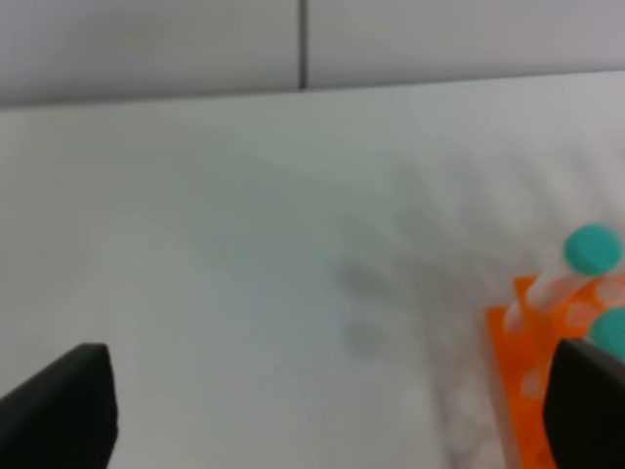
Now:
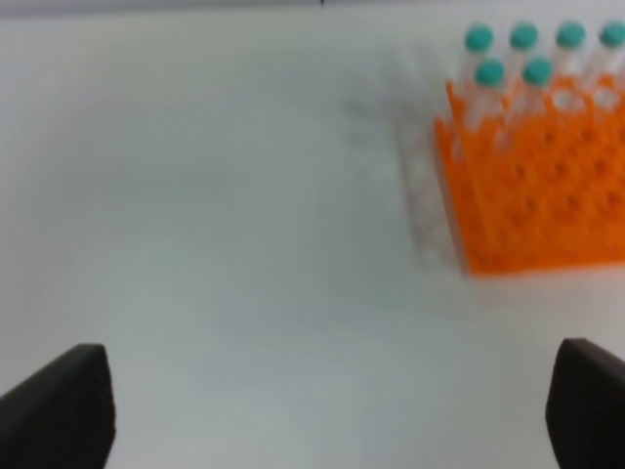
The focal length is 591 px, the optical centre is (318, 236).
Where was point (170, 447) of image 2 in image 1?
out of view
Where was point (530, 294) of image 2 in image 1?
out of view
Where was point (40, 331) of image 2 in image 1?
out of view
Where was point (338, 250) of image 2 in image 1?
out of view
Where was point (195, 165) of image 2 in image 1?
hidden
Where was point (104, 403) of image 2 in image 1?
on the gripper
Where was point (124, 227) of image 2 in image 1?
out of view
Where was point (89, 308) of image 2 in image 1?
out of view
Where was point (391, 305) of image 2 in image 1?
out of view
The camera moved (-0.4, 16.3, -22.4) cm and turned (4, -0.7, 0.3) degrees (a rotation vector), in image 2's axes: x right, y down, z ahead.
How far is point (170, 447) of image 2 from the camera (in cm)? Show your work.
Same point in image 1: out of view, so can't triangulate
Depth by eye ≈ 36.9 cm
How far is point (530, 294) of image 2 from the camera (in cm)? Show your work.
Same point in image 1: out of view, so can't triangulate
Depth by eye ≈ 45.2 cm
